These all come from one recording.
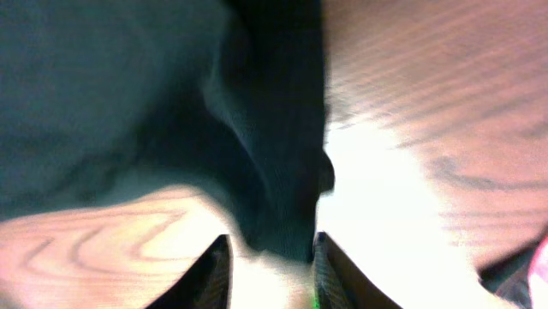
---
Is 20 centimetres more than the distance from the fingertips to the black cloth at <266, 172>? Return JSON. {"value": true}
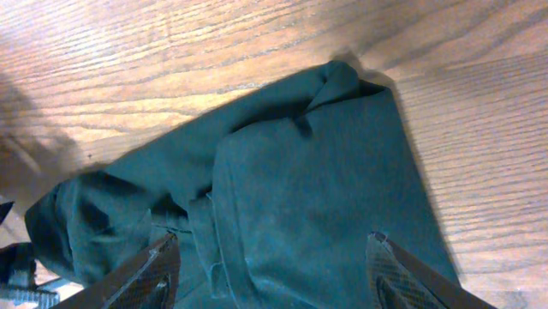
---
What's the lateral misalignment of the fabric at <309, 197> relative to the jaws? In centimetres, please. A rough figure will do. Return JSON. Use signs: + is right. {"right_cm": 3}
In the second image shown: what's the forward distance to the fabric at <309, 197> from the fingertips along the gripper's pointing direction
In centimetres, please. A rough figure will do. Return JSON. {"value_cm": 13}
